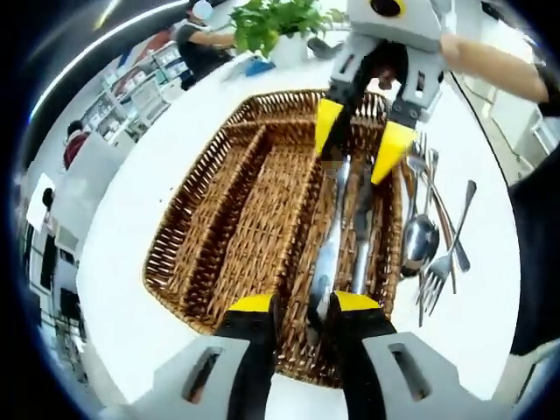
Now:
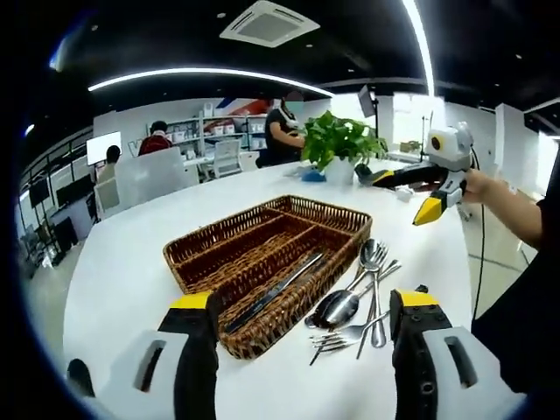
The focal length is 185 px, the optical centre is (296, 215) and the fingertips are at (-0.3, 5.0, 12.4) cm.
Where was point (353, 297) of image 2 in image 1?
[419, 220]
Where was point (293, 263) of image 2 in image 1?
[322, 192]
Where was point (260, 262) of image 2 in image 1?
[294, 227]
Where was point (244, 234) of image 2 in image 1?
[230, 183]
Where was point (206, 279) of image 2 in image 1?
[221, 284]
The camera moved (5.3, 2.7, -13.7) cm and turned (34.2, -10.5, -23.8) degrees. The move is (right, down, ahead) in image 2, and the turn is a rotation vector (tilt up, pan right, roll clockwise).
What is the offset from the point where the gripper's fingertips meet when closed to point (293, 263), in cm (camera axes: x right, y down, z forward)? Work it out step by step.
Match in image 1: (322, 192)
Lens distortion: small
With the camera's turn undone = (322, 192) rotated by (-34.2, 10.5, 23.8) degrees = (346, 333)
Disparity in y = 333 − 263 = 70 px
Pixels from centre = 333 − 215 = 118 px
Depth = (focal length × move down − pixels from centre × move ahead) / disparity = (185 × 2.7 − 118 × (-13.7)) / 70 = (499.5 − (-1616.6)) / 70 = 2116.1 / 70 = 30.2 cm
Right of the camera ≈ -0.5 cm
Down from the camera ≈ 8.2 cm
From the fingertips = (right, down, depth) − fingertips = (-0.5, 8.2, 30.2) − (-0.3, 5.0, 12.4) = (-0.2, 3.2, 17.8) cm
Between the fingers? no
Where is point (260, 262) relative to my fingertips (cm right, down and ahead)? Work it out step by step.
Match in image 1: (294, 227)
Lens distortion: small
With the camera's turn undone = (294, 227) rotated by (-34.2, 10.5, 23.8) degrees = (299, 362)
Disparity in y = 362 − 262 = 100 px
Pixels from centre = 362 − 215 = 147 px
Depth = (focal length × move down − pixels from centre × move ahead) / disparity = (185 × 2.7 − 147 × (-13.7)) / 100 = (499.5 − (-2013.9)) / 100 = 2513.4 / 100 = 25.1 cm
Right of the camera ≈ -5.1 cm
Down from the camera ≈ 6.7 cm
From the fingertips = (right, down, depth) − fingertips = (-5.1, 6.7, 25.1) − (-0.3, 5.0, 12.4) = (-4.8, 1.7, 12.7) cm
Between the fingers? no
